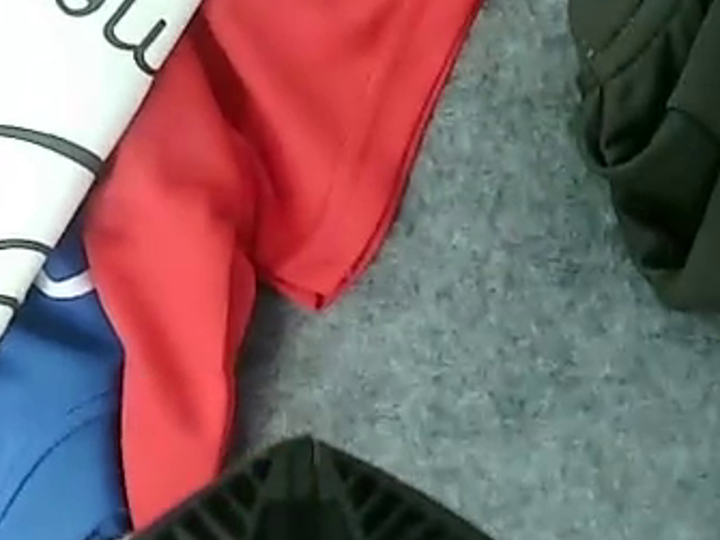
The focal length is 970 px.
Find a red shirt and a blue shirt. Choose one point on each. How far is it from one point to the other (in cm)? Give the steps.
Red shirt: at (263, 160), depth ~ 24.6 cm
Blue shirt: at (11, 485), depth ~ 22.7 cm
Offset in the image plane ~ 9.7 cm
Depth offset = 24.6 - 22.7 = 1.9 cm
Distance = sqrt(offset in the image plane**2 + depth offset**2) = sqrt(9.7**2 + 1.9**2) = 9.9 cm
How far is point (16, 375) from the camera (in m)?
0.227
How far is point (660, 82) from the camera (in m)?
0.227
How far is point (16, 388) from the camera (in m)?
0.227
